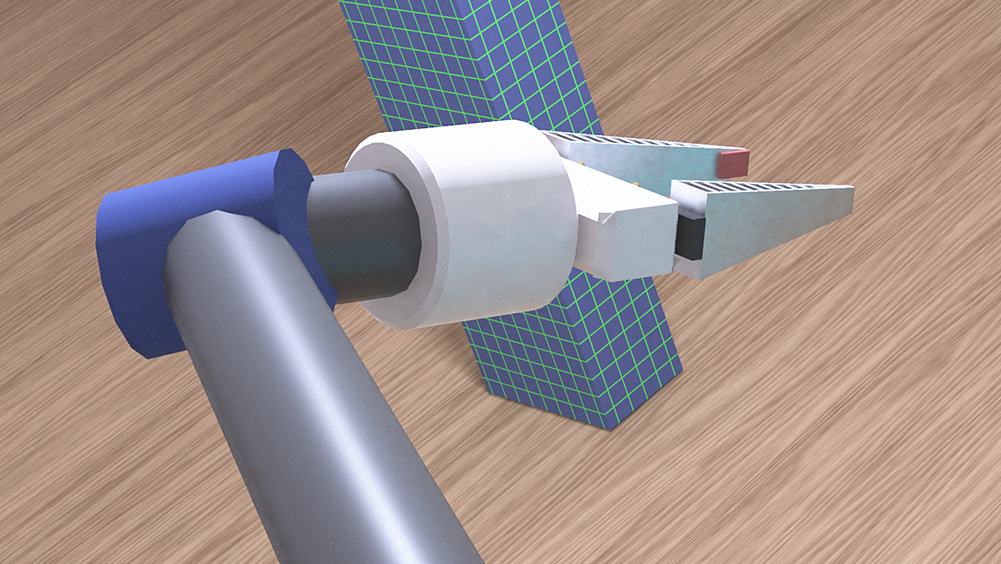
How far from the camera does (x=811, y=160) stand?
9.379 feet

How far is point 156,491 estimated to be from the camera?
2697 mm

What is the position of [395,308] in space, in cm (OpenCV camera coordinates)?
(-3.8, 1.0, 94.7)

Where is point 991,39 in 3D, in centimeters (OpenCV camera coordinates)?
(56.2, -27.8, 297.0)

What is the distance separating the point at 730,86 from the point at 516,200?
2.166 meters

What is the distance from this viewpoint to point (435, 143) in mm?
936

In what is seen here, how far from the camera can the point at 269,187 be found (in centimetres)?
87.4

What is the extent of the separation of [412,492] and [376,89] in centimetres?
183.5

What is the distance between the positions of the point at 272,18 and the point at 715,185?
2.801 meters

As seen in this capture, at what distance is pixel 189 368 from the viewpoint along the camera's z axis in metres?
2.904

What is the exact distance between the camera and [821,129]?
2.913 m

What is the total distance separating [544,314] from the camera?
8.146ft

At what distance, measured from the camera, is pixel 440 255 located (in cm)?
92.1

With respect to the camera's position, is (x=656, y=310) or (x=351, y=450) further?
(x=656, y=310)

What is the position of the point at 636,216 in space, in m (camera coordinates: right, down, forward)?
(0.050, -0.024, 0.952)

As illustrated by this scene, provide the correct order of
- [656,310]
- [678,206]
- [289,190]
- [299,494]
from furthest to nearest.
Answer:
[656,310] → [678,206] → [289,190] → [299,494]

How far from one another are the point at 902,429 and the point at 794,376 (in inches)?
6.45

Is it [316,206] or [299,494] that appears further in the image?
[316,206]

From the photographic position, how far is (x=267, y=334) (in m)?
0.767

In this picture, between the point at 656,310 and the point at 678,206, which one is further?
the point at 656,310

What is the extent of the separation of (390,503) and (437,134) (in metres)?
0.316

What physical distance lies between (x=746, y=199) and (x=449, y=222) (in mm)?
130

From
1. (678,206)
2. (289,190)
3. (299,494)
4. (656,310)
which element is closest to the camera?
(299,494)
